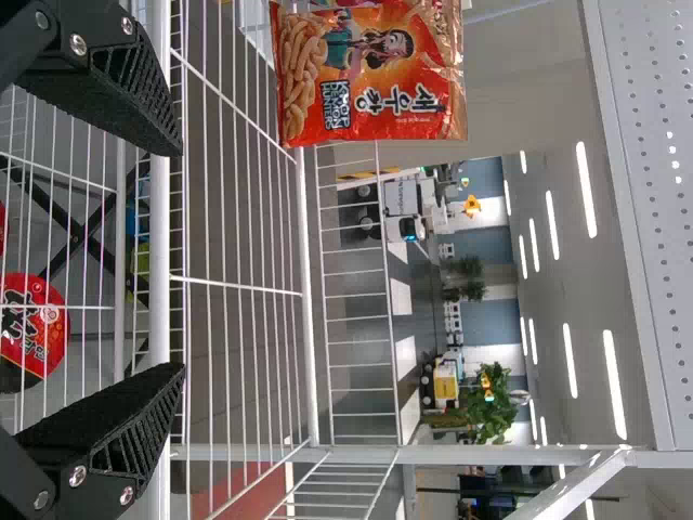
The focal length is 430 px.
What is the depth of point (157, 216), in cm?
27.3
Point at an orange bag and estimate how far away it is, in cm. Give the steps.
Position in the image: (374, 69)
Opposite edges: (278, 73), (460, 66)
Apparent size = √((460 − 278)² + (73 − 66)²) = 182 px
True size ≈ 20.3 cm
Distance = focal length × true size / apparent size = 430 × 20.3 / 182 = 48.0 cm
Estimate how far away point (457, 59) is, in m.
0.467
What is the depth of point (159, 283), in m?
0.268
